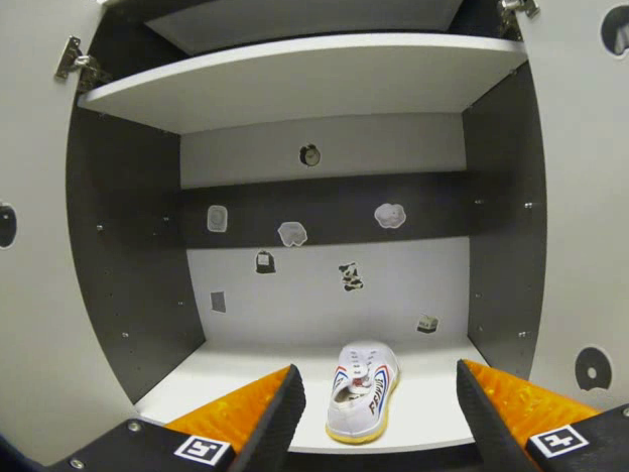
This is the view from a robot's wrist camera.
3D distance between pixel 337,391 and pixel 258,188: 35.6cm.
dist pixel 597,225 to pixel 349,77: 28.3cm.
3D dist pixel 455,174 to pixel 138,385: 59.5cm.
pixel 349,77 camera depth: 30.4cm.
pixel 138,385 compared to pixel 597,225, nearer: Pixel 597,225.
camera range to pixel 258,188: 51.1cm.
